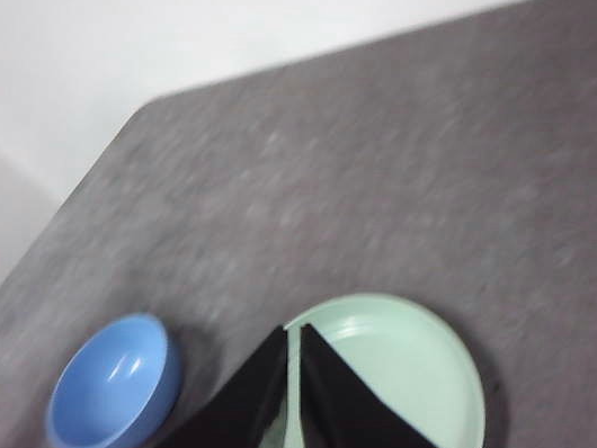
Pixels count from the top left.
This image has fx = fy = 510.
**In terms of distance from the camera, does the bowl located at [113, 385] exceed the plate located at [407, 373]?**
yes

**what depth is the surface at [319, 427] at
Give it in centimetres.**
Somewhere near 9.2 cm.

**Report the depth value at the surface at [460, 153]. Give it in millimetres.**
The depth is 521 mm.

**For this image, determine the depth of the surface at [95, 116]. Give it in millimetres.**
It's 1131 mm away.

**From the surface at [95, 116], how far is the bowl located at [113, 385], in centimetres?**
roughly 78.4 cm

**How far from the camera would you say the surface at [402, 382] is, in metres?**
It's roughly 0.386 m from the lens.

